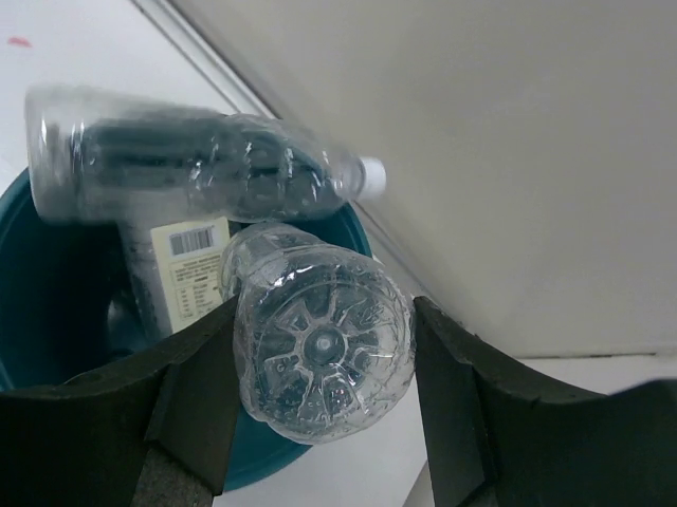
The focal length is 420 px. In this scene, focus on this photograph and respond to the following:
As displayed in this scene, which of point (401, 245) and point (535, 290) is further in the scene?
point (401, 245)

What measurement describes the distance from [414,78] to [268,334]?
0.395m

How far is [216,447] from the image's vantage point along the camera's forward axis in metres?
0.104

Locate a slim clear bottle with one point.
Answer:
(317, 316)

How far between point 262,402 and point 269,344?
0.019m

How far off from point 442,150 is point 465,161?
31mm

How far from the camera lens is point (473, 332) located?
2.368ft

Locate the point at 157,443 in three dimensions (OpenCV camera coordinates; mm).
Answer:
(-34, 34, 72)

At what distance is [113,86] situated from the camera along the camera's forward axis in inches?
20.94

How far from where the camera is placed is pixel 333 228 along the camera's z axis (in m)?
0.344

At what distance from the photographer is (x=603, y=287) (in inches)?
19.17

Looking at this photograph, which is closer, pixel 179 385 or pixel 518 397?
pixel 518 397

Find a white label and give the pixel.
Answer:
(190, 269)

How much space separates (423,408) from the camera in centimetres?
11.7

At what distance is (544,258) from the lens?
1.678ft

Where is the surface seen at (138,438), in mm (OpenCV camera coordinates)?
(-34, 31, 66)

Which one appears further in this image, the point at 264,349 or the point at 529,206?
the point at 529,206

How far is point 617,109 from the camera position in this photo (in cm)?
35.0

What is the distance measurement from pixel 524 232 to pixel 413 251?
0.659ft
